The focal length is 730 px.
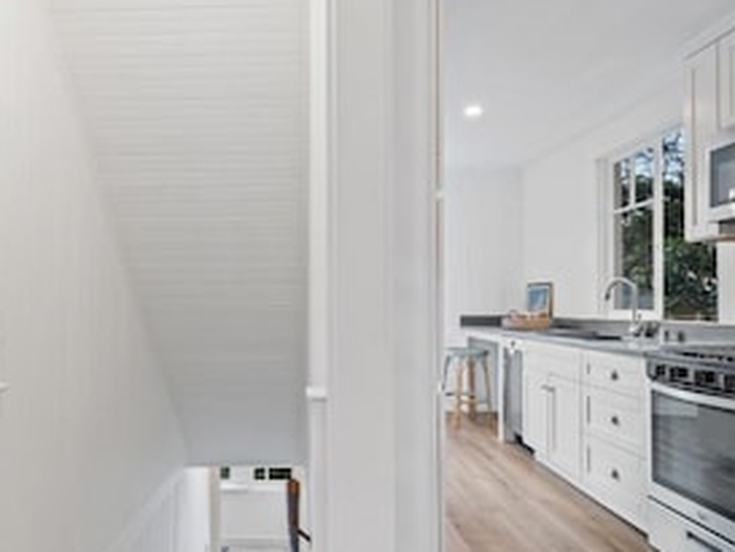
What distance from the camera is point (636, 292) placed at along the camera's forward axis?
5.30 meters

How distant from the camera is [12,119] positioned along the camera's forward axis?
222 centimetres

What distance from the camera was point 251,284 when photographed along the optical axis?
11.1ft

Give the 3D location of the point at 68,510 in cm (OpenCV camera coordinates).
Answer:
(-115, 90, 261)

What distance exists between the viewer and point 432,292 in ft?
7.88

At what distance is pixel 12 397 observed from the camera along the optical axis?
2155mm

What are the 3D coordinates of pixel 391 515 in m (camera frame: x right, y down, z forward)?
(0.05, 0.56, 1.66)

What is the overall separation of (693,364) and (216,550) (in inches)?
173

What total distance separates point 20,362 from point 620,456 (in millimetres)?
2942

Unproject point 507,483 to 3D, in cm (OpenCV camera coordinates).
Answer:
(85, 132, 463)

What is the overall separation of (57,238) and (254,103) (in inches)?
34.7

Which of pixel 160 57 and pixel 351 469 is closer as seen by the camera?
pixel 351 469

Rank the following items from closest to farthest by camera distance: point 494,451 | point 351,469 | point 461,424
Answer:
1. point 351,469
2. point 494,451
3. point 461,424

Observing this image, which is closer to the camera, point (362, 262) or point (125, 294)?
point (362, 262)

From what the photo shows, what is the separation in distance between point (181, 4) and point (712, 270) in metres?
3.47

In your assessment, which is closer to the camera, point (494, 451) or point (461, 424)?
point (494, 451)

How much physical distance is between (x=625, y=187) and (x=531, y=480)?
2460 mm

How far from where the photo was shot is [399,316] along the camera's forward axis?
2.37 meters

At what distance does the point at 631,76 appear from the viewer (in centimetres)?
457

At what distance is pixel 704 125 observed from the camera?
3826 millimetres

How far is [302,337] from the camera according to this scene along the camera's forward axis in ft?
12.1

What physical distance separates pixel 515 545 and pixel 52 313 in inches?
92.6

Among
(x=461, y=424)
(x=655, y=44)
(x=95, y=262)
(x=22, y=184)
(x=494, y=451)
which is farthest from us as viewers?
(x=461, y=424)
